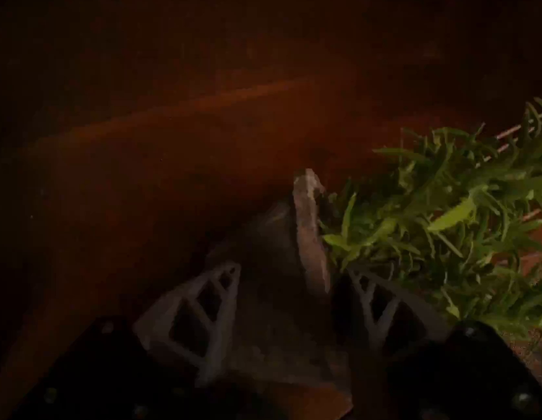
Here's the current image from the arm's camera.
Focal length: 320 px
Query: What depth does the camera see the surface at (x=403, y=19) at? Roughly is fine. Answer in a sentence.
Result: From the viewpoint of this photo, the surface at (x=403, y=19) is 37 cm away.
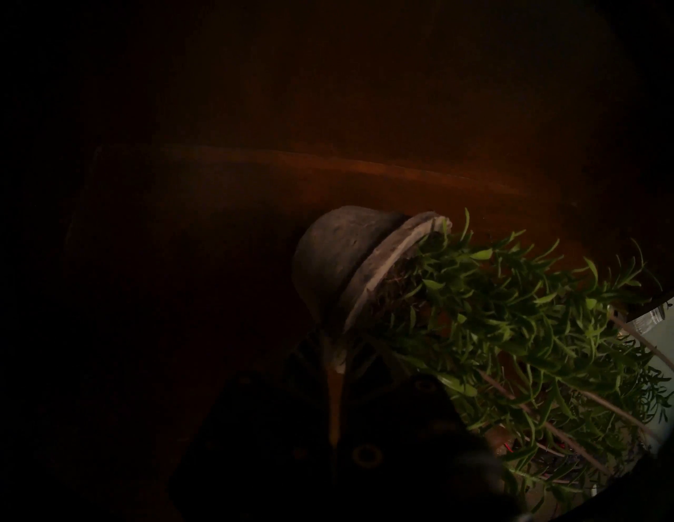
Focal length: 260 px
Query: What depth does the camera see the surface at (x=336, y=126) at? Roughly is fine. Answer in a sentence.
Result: From the viewpoint of this photo, the surface at (x=336, y=126) is 23 cm away.
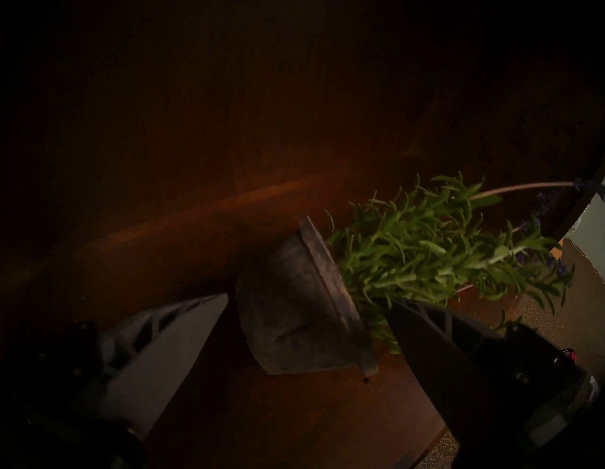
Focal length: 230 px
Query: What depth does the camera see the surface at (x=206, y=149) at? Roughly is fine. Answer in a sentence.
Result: From the viewpoint of this photo, the surface at (x=206, y=149) is 21 cm away.
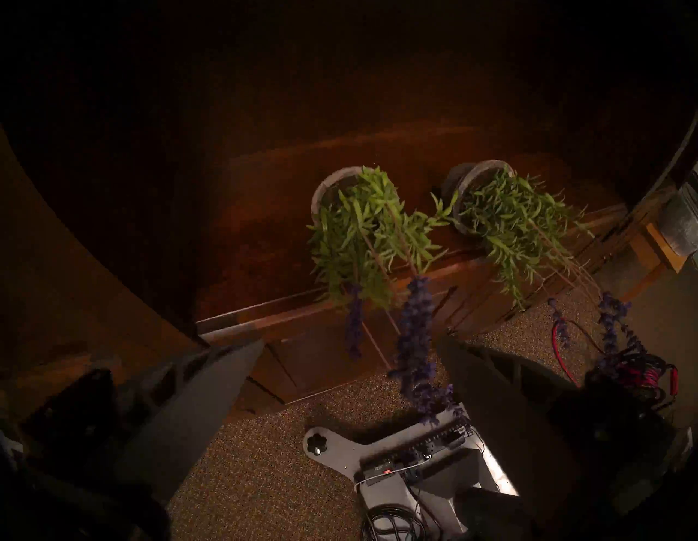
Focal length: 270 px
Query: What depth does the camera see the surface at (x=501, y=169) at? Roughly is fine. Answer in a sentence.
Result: From the viewpoint of this photo, the surface at (x=501, y=169) is 30 cm away.
